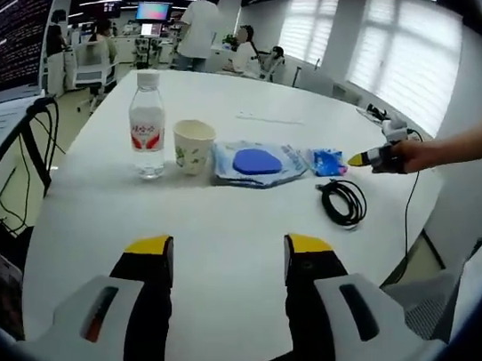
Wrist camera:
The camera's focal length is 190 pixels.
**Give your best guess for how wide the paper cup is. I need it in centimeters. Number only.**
5.7

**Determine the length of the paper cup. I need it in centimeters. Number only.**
9.6

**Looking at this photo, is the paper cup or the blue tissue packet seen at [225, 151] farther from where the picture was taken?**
blue tissue packet

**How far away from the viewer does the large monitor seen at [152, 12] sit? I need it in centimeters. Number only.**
228.1

